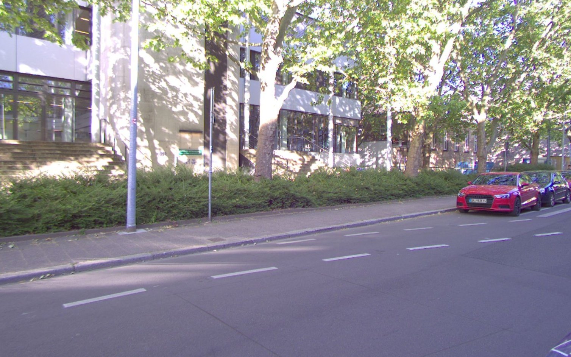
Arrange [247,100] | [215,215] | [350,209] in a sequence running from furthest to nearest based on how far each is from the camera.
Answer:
[247,100], [350,209], [215,215]

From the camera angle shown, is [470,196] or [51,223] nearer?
[51,223]

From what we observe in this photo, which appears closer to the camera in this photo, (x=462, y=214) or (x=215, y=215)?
(x=215, y=215)

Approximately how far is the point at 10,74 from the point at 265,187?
1492cm

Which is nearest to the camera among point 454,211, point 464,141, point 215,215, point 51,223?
point 51,223

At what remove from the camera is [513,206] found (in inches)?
486

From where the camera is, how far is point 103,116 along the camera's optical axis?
16600 millimetres

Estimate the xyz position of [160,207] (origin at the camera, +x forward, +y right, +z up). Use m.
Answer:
(8.82, -2.98, -0.67)

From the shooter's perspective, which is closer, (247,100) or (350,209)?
(350,209)

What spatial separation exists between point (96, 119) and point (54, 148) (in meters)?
2.33

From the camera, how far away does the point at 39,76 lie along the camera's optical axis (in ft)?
57.5

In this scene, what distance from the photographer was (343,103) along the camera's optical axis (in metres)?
33.2

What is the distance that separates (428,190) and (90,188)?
548 inches

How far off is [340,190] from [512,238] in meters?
5.76

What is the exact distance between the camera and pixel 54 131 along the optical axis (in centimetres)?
2142

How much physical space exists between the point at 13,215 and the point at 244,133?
589 inches

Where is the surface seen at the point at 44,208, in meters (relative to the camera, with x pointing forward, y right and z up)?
(7.16, -4.76, -0.56)

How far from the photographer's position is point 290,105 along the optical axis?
28.9 metres

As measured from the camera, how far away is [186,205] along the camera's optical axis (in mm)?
9076

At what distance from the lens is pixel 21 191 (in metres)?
7.49

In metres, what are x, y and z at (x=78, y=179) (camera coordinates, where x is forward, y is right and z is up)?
(8.80, -5.00, -0.02)

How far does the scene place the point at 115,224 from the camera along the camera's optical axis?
25.7 feet

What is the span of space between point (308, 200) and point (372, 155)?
34287 millimetres
